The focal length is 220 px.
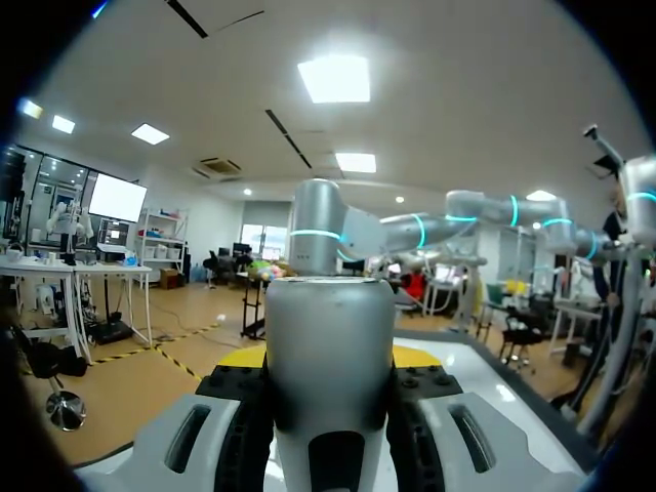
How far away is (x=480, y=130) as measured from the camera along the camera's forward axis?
1779mm

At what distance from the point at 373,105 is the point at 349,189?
2.46 m

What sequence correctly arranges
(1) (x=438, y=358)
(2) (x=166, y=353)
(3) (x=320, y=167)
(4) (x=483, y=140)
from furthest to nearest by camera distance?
(3) (x=320, y=167), (4) (x=483, y=140), (2) (x=166, y=353), (1) (x=438, y=358)

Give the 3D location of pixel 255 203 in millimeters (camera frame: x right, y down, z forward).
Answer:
(-2116, -1371, 5569)

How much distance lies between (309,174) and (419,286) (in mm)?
3275

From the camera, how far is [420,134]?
2234mm

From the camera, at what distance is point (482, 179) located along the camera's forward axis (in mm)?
2888

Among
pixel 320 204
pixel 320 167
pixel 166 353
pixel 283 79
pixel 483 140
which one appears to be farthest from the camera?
pixel 320 167

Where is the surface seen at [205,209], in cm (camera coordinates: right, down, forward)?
(-315.8, -108.9, 463.7)

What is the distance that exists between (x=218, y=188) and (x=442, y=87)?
500.1 cm

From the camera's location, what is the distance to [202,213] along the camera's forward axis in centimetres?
456.2

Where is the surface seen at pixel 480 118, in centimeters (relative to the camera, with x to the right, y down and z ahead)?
(157.3, -144.9, 158.4)

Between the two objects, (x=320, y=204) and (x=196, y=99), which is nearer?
(x=320, y=204)

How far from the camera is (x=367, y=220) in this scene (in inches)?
19.61

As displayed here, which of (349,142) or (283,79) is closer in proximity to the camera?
(283,79)

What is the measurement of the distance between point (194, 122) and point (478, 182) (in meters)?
4.53

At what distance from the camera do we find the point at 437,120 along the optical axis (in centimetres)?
187.6

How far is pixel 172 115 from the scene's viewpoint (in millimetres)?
1784

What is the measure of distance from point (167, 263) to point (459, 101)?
554.6 cm

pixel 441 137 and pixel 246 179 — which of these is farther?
pixel 246 179

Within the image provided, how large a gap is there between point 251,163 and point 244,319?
2783 mm

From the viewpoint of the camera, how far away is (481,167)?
2.54 metres

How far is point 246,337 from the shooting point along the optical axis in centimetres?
224.0
